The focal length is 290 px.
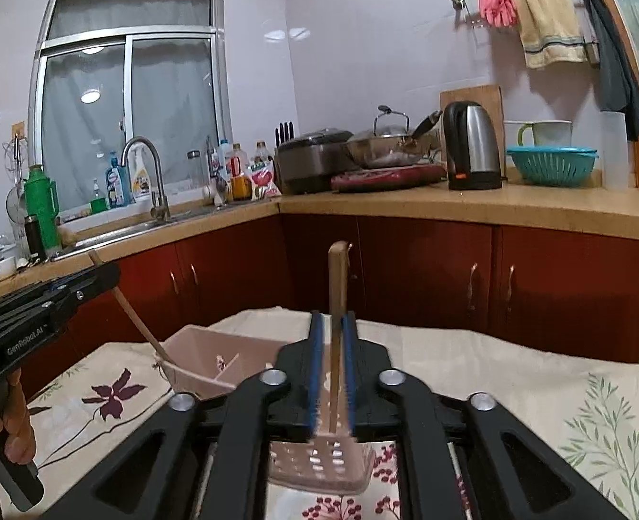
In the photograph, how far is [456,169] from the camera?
25.20 inches

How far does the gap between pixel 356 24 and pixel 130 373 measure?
1620 millimetres

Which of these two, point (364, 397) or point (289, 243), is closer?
point (364, 397)

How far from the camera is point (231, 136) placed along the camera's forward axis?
1.425 m

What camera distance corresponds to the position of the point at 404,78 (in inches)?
41.27

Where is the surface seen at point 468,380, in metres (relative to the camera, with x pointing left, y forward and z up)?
(-0.197, 0.335, -0.164)

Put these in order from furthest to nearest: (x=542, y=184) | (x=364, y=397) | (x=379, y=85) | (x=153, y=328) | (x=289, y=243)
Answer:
(x=379, y=85), (x=289, y=243), (x=153, y=328), (x=542, y=184), (x=364, y=397)

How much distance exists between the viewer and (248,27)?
131.8 cm

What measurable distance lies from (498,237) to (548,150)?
32.8 centimetres

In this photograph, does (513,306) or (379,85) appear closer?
(513,306)

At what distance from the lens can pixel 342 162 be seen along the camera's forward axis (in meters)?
1.065

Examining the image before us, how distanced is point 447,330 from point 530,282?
19.0cm

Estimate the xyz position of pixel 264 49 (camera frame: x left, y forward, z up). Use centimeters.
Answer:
(34.7, 141.6, 125.6)

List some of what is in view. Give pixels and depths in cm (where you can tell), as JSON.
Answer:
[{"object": "upright wooden utensil", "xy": [337, 283]}, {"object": "tablecloth", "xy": [595, 416]}, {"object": "pink utensil basket", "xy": [219, 354], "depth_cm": 27.0}]

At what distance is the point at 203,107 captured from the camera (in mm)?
1458

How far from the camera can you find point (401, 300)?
0.705 metres

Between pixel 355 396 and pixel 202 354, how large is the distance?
0.251m

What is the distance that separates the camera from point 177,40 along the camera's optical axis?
125.4cm
